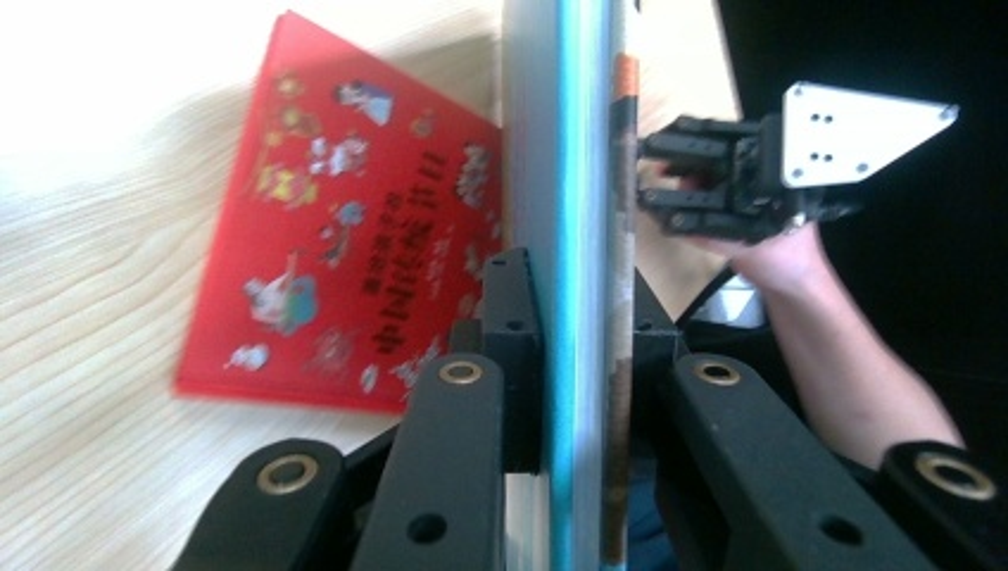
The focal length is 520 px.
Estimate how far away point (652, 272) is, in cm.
43.3
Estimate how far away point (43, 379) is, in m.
0.19
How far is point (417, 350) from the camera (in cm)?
28.4
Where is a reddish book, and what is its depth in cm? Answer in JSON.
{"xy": [357, 236], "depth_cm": 25.8}
